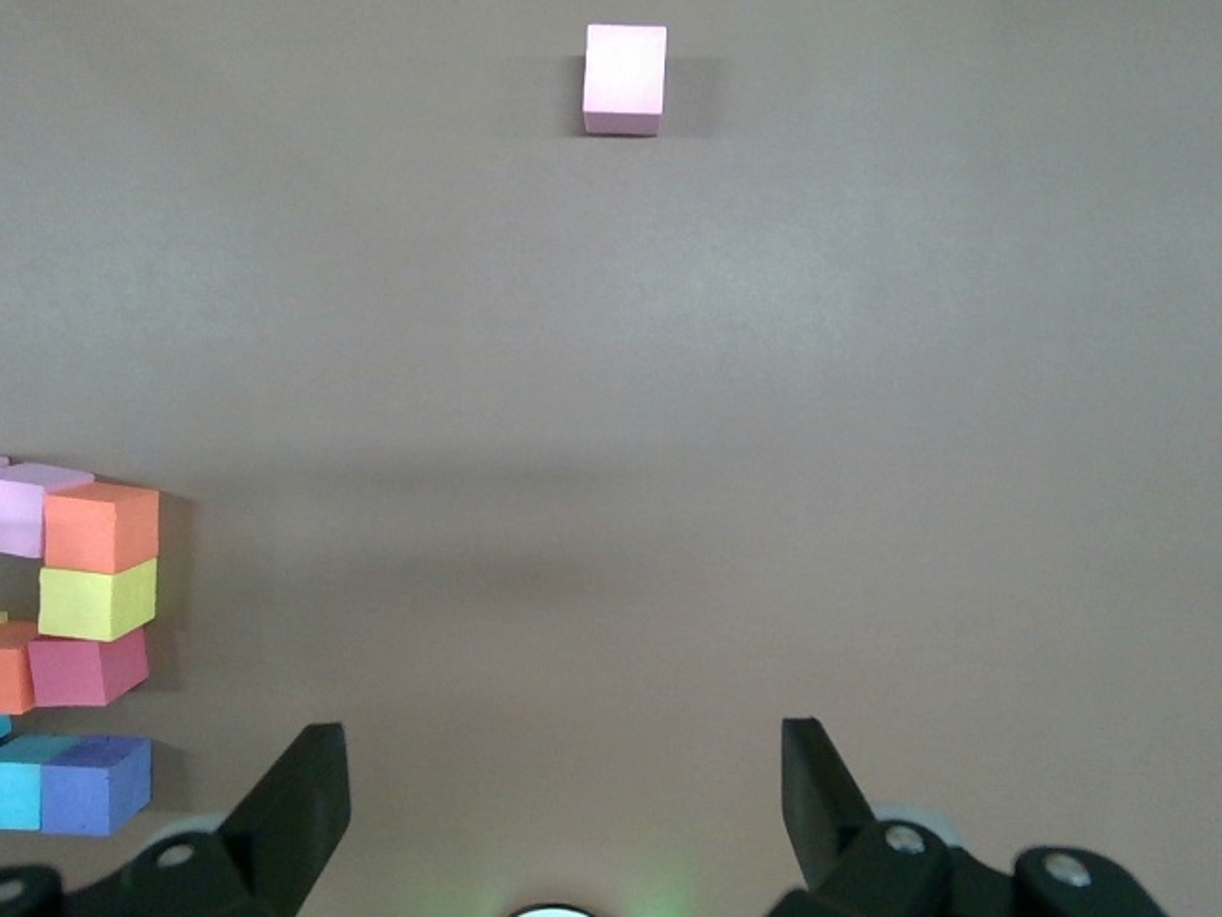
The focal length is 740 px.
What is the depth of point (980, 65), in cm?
59.1
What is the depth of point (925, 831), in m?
0.103
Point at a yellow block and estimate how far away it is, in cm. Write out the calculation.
Pixel: (86, 606)
Edge pixels: (97, 574), (97, 639)
Size in the image = 639 − 574 = 65 px
Actual size ≈ 5.6 cm
Depth = focal length × actual size / size in the image = 740 × 5.6 / 65 = 63.8 cm
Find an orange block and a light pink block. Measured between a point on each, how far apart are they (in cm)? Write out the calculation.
Orange block: pixel (100, 524), depth ≈ 60.2 cm
Light pink block: pixel (625, 56), depth ≈ 53.9 cm
Offset across the image ≈ 55.5 cm
Depth offset = 60.2 − 53.9 = 6.3 cm
Total distance = √(offset across the image² + depth offset²) = √(55.5² + 6.3²) = 55.9 cm
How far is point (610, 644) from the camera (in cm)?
67.5
